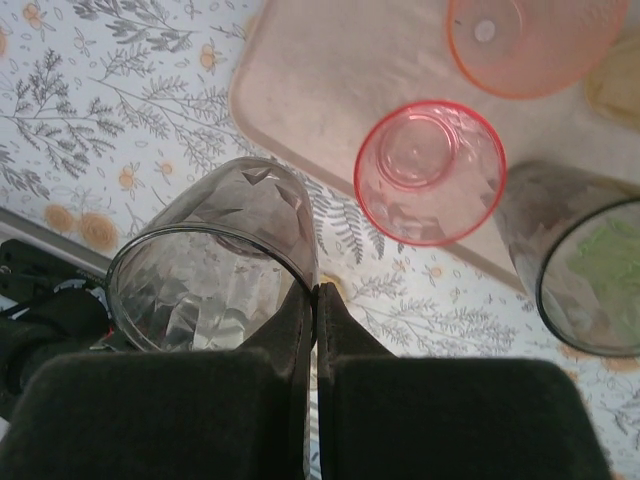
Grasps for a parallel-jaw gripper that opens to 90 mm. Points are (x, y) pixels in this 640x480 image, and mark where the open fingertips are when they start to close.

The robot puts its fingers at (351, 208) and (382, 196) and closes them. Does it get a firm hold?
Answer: Yes

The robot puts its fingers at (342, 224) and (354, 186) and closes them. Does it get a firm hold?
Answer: No

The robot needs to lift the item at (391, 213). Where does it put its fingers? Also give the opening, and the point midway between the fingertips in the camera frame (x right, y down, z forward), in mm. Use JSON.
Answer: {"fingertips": [[333, 205], [392, 173]], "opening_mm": 53, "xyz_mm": [32, -39, 315]}

